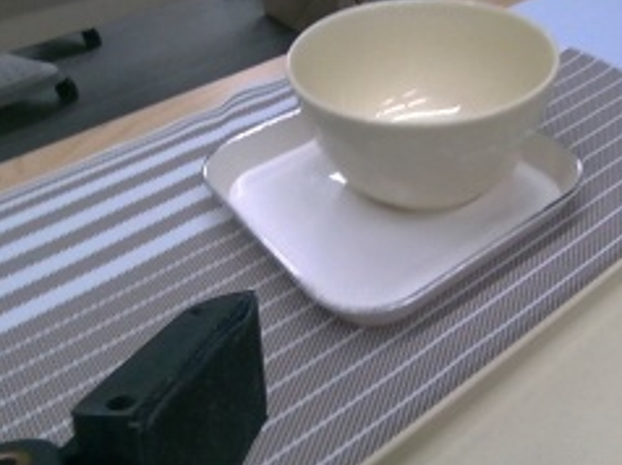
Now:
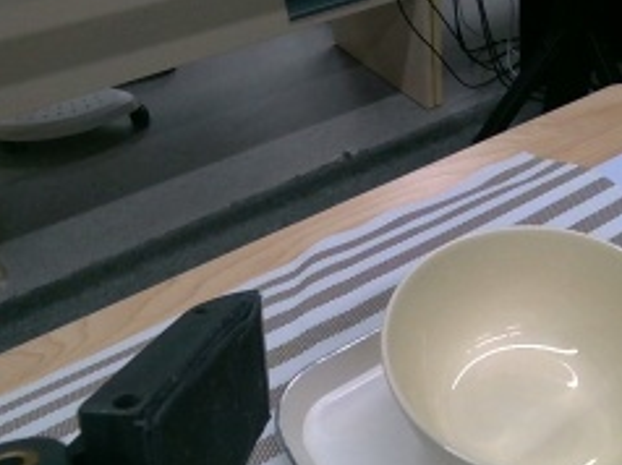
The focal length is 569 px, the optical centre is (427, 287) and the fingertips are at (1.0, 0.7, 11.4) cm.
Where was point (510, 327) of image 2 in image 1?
[406, 95]
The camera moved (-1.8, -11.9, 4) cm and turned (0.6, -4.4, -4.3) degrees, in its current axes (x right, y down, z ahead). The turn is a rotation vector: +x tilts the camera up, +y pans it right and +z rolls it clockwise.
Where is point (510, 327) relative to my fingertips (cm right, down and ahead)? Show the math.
Same point in image 1: (406, 95)
Lens distortion: small
With the camera's turn undone = (406, 95) rotated by (-0.6, 4.4, 4.3) degrees = (464, 102)
Shift in y = 102 - 327 = -225 px
Pixels from centre = 102 - 287 = -185 px
Depth = (focal length * move down - pixels from centre * move ahead) / shift = (569 * (-11.9) - (-185) * 4) / (-225) = (-6771.1 - (-740)) / (-225) = -6031.1 / (-225) = 26.8 cm
Right of the camera = (x - centre x) * depth / focal length = (510 - 427) * 26.8 / 569 = 3.9 cm
Down from the camera = (y - centre y) * depth / focal length = (327 - 287) * 26.8 / 569 = 1.9 cm
Offset = (right, down, depth) - fingertips = (3.9, 1.9, 26.8) - (1.0, 0.7, 11.4) = (2.9, 1.2, 15.4) cm
If I closed now, would that point be between the fingertips? no
